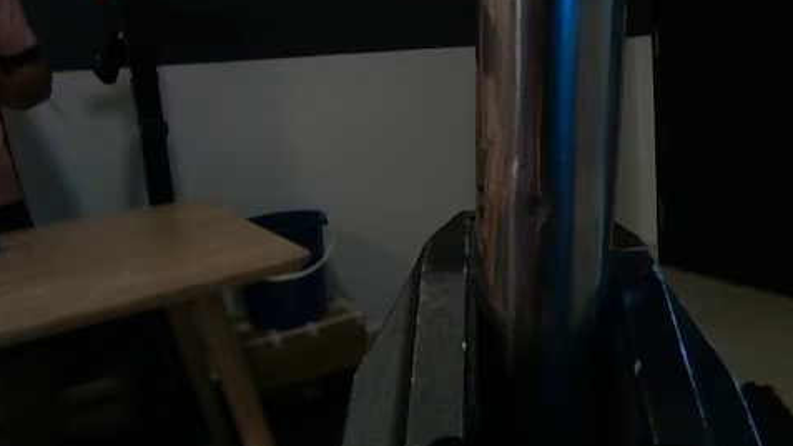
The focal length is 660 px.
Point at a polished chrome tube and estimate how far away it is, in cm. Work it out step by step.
Position in the image: (547, 235)
Edges: (478, 154), (616, 157)
Span in pixels = √((616 - 478)² + (157 - 154)²) = 138 px
Actual span ≈ 1.5 cm
Distance from the camera = focal length × actual span / span in pixels = 660 × 1.5 / 138 = 7.2 cm
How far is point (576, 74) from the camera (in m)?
0.067
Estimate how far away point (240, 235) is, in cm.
109.8
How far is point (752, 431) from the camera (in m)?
0.061
